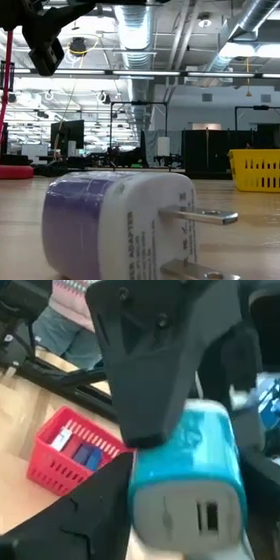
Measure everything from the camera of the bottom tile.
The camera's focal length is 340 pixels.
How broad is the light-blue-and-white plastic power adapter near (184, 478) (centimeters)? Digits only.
3

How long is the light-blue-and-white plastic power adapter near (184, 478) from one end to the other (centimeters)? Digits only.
4

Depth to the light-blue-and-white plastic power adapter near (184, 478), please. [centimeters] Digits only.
8

